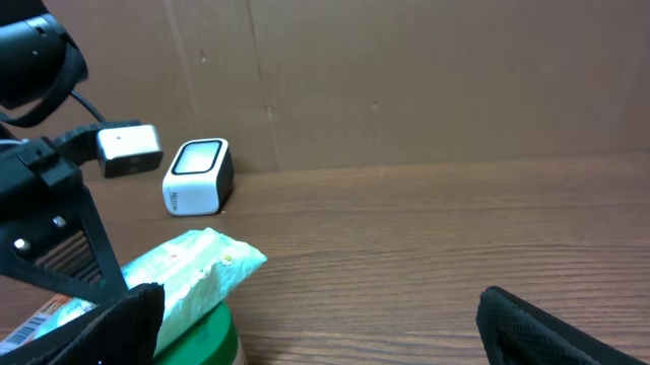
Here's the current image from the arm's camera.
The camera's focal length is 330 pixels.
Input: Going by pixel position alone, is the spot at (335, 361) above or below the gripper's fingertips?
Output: below
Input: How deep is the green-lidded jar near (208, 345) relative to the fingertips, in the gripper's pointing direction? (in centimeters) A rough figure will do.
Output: 7
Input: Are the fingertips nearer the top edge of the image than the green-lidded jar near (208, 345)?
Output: yes
